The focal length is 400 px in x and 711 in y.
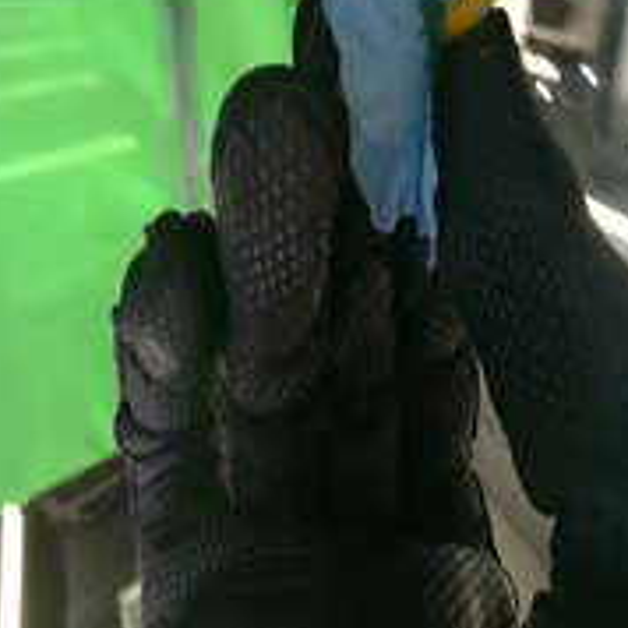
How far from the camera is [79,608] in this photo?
6.982 feet

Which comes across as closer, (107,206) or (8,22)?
(8,22)

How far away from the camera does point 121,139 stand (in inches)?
42.51

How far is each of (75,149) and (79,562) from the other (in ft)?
5.745

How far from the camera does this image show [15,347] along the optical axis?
1.051m

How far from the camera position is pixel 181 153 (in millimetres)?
1187

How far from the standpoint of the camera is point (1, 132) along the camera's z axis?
0.921 meters

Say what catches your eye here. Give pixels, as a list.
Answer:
- light blue bloom (389,54)

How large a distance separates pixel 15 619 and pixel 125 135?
1.597m

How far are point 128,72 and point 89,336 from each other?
44.6cm

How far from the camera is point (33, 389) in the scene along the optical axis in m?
1.101

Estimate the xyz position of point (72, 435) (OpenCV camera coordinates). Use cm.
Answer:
(-72.9, 20.6, 120.2)

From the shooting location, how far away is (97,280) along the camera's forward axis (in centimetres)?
113.4

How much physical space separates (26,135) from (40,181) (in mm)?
69

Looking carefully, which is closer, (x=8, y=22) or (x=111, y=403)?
(x=8, y=22)

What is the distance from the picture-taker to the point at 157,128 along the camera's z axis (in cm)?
112.7

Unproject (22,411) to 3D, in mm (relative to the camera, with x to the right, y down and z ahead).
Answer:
(-806, 151, 1100)
